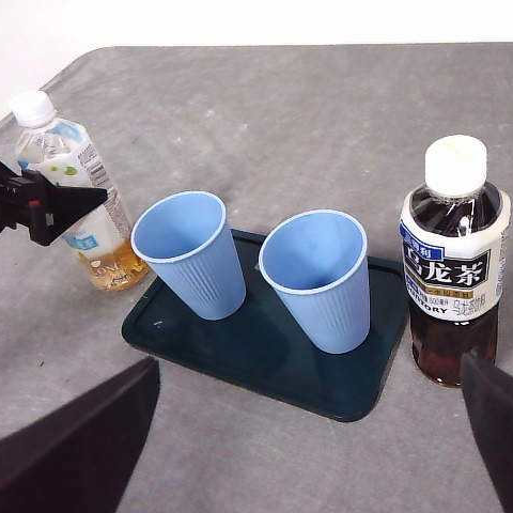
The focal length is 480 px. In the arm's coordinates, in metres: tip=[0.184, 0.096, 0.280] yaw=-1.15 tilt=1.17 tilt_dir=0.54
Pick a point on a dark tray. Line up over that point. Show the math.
Dark tray: at (257, 350)
Where the gripper would land: below the picture
Error right in the picture ≈ -0.113 m
Error up in the picture ≈ 0.180 m
Picture right, in the arm's axes = (cos(yaw), sin(yaw)) = (cos(-1.15), sin(-1.15)) = (0.408, -0.913)
Picture up, in the arm's axes = (-sin(yaw), cos(yaw)) = (0.913, 0.408)
Move = error right × picture right + error up × picture up = -0.113 × (0.408, -0.913) + 0.180 × (0.913, 0.408) = (0.118, 0.177) m
Target = tip + move = (0.184, 0.096) + (0.118, 0.177) = (0.302, 0.273) m
Distance to move = √(0.118² + 0.177²) = 0.213 m
Lined up already (within 0.02 m)? 0.213 ≥ 0.02, so no
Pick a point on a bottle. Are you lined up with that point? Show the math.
Bottle: at (456, 216)
Where the gripper would land: below the picture
Error right in the picture ≈ 0.059 m
Error up in the picture ≈ 0.130 m
Picture right, in the arm's axes = (cos(yaw), sin(yaw)) = (cos(-1.15), sin(-1.15)) = (0.408, -0.913)
Picture up, in the arm's axes = (-sin(yaw), cos(yaw)) = (0.913, 0.408)
Move = error right × picture right + error up × picture up = 0.059 × (0.408, -0.913) + 0.130 × (0.913, 0.408) = (0.143, -0.001) m
Target = tip + move = (0.184, 0.096) + (0.143, -0.001) = (0.327, 0.095) m
Distance to move = √(0.143² + (-0.001)²) = 0.143 m
Lined up (within 0.02 m)? 0.143 ≥ 0.02, so no
